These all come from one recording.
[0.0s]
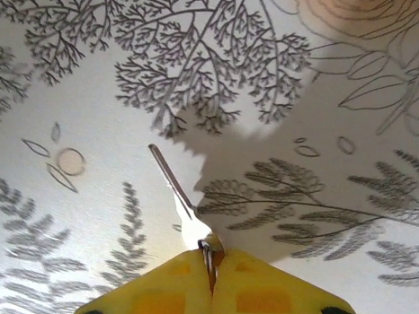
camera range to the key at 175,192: 9.4 cm
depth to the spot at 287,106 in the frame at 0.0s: 8.9 cm
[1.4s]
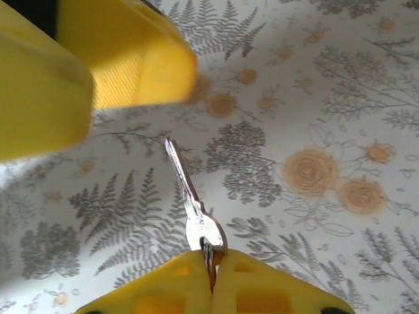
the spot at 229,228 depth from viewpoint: 28.1 cm
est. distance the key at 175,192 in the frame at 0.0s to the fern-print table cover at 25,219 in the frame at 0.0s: 4.2 cm
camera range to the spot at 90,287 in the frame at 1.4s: 29.3 cm
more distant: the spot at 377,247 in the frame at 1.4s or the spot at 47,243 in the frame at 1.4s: The spot at 47,243 in the frame at 1.4s
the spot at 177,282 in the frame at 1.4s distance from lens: 7.5 cm
